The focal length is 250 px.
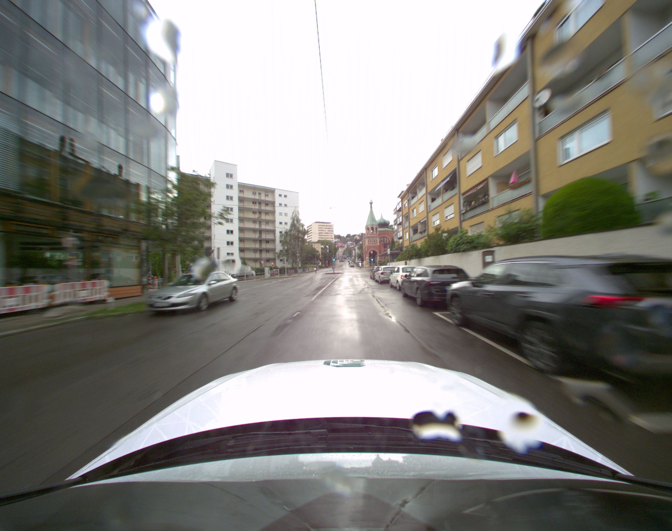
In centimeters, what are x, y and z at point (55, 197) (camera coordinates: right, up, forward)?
(-1128, 258, 994)

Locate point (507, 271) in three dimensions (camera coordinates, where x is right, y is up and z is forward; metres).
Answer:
(3.07, -0.14, 4.64)

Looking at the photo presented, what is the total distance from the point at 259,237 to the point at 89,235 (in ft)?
207

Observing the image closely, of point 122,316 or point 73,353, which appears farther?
point 122,316

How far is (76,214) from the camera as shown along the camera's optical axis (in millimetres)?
10234

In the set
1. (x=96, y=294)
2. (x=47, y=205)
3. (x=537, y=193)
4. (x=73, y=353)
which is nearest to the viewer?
(x=73, y=353)

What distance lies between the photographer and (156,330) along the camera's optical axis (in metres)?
7.28

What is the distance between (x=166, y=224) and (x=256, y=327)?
766 cm

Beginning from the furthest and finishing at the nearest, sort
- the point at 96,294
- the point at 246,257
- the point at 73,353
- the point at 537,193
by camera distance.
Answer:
the point at 246,257 → the point at 537,193 → the point at 96,294 → the point at 73,353

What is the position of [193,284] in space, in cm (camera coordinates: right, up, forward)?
(-647, -90, 1108)

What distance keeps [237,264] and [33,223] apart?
5461cm

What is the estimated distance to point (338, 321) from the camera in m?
7.41

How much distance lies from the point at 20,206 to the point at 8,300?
10.7 ft

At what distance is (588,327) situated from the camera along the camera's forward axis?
9.65 feet

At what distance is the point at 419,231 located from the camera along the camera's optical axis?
3686 centimetres

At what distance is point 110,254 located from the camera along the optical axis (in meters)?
13.4

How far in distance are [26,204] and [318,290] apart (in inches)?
522

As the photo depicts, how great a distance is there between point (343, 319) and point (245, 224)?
69.5m

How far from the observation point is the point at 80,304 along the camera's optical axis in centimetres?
1032

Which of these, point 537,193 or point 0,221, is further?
point 537,193

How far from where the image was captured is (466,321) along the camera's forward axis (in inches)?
232

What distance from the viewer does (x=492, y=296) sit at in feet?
15.7

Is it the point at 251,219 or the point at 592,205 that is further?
the point at 251,219
